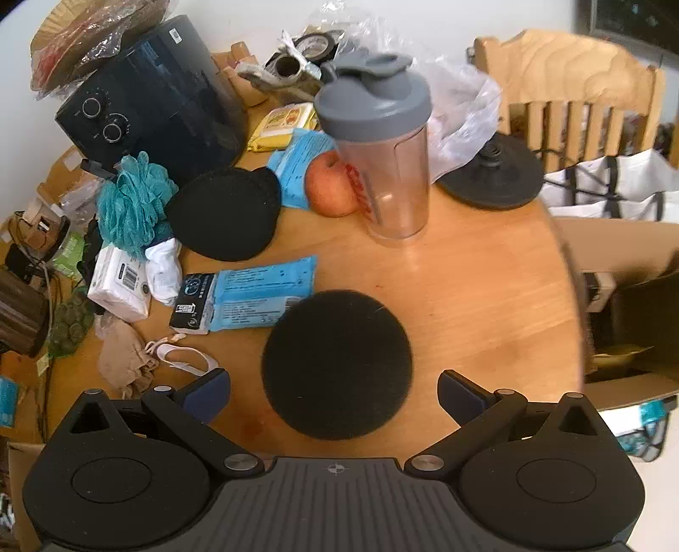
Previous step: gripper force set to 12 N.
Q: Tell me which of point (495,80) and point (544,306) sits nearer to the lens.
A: Point (544,306) is closer to the camera.
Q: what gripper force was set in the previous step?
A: The gripper force was set to 12 N.
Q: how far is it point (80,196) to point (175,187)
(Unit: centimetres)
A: I get 47.4 cm.
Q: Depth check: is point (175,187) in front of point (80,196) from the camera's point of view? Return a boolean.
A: True
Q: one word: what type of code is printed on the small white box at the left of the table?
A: Barcode
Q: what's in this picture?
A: A black gripper is over a cluttered wooden table with a shaker, an apple, a bath pouf, a dark appliance and various packets, with a wooden chair behind it.
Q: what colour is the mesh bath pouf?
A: It's teal.
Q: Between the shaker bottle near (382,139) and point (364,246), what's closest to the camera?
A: That's the shaker bottle near (382,139).
